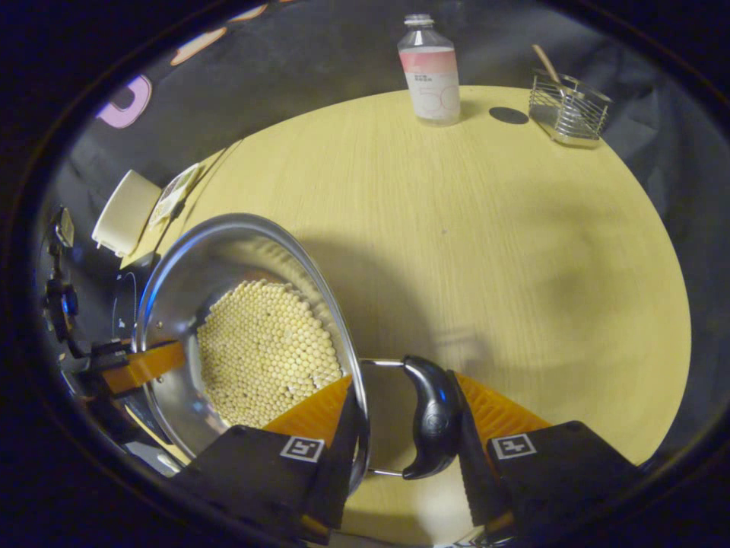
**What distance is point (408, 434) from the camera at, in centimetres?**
Looks like 14.2 centimetres.

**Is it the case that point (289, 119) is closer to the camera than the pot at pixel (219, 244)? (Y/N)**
N

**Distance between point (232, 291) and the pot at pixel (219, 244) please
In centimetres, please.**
They're about 6.9 centimetres apart.

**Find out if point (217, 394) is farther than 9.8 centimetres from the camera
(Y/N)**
Y

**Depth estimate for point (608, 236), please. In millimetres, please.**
I'd estimate 140 millimetres.

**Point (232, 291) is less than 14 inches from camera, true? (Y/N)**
Y

